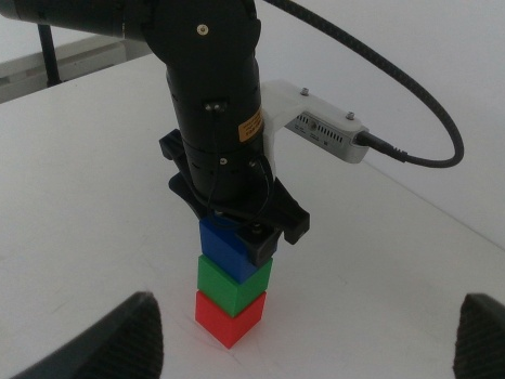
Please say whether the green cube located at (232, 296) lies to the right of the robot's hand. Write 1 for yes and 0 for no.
0
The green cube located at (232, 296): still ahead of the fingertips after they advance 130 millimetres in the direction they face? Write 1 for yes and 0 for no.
1
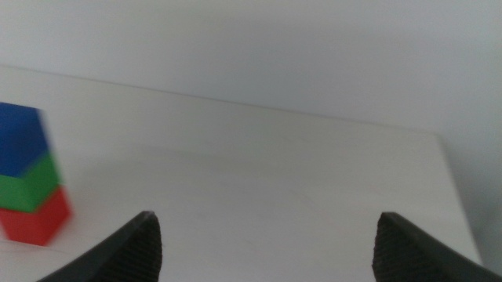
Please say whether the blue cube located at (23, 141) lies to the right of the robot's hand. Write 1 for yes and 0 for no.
0
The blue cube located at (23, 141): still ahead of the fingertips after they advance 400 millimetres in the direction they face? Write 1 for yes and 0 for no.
0
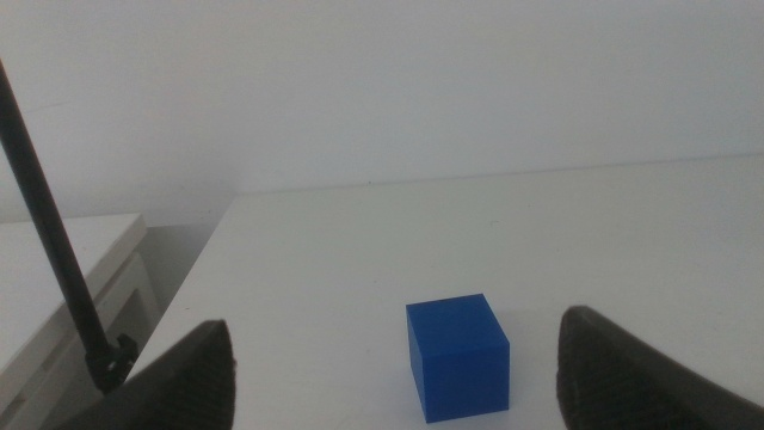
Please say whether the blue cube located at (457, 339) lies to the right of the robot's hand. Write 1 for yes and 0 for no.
1
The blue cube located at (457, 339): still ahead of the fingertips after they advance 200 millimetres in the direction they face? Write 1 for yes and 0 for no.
0
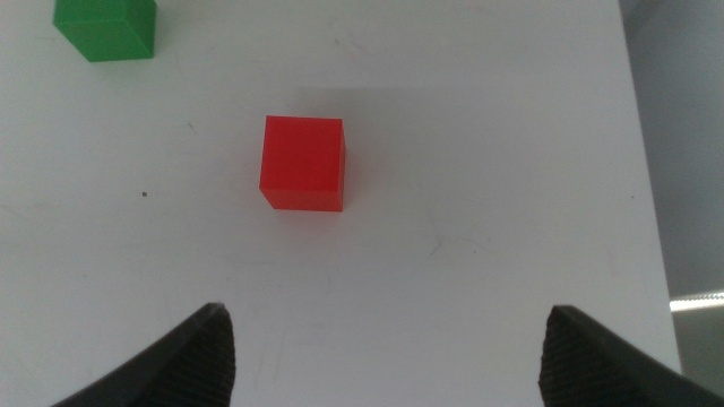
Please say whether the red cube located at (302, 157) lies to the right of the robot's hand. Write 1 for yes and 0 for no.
0
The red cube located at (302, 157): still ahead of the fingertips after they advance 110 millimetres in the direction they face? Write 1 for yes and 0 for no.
1
